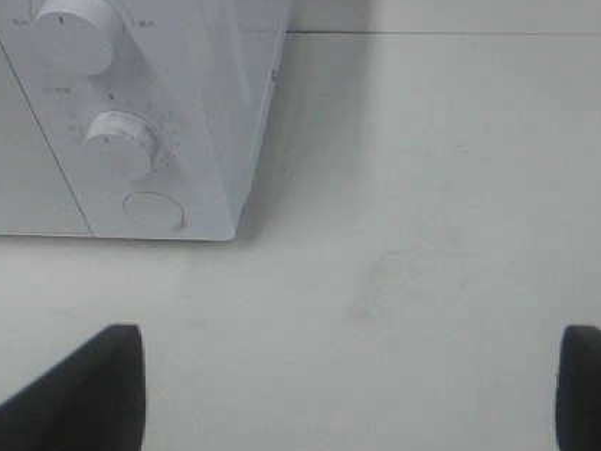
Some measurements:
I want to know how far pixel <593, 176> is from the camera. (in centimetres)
49.8 centimeters
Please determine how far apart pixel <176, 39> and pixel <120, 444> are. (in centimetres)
26.5 centimeters
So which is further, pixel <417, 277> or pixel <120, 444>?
pixel <417, 277>
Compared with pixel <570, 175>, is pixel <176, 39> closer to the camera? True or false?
true
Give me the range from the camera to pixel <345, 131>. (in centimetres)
54.5 centimeters
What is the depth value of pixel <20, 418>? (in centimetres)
8.9 centimeters
